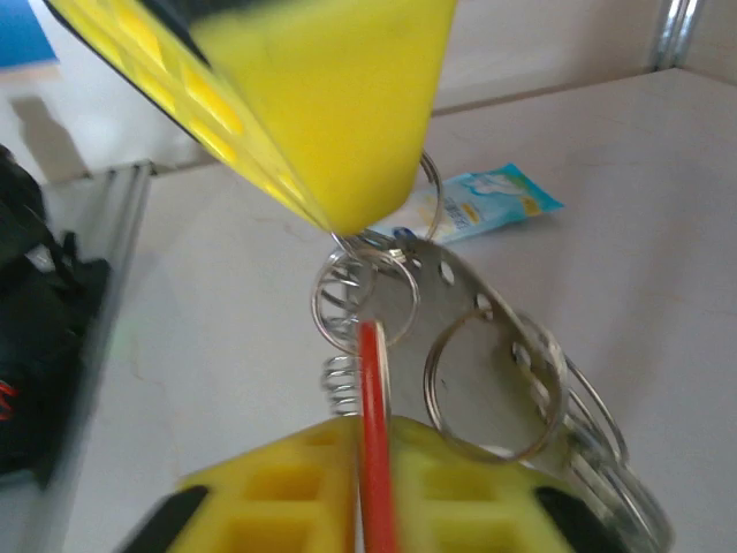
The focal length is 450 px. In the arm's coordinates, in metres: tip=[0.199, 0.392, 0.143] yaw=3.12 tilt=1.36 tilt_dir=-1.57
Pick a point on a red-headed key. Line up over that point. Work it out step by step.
Red-headed key: pixel (371, 462)
Going straight down, the gripper lands at: (372, 438)
Gap right in the image: about 0.001 m
Gap up in the image: about -0.016 m
Image right, in the arm's axes = (cos(yaw), sin(yaw)) = (cos(3.12), sin(3.12)) = (-1.000, 0.022)
Image up, in the arm's axes = (-sin(yaw), cos(yaw)) = (-0.022, -1.000)
Move = gap right * image right + gap up * image up = 0.001 * (-1.000, 0.022) + (-0.016) * (-0.022, -1.000) = (-0.001, 0.016) m
New position = tip + move = (0.199, 0.392) + (-0.001, 0.016) = (0.198, 0.408) m
Length of the move = sqrt((-0.001)^2 + 0.016^2) = 0.016 m
Lined up to begin with (within 0.02 m)? 0.016 < 0.02, so yes
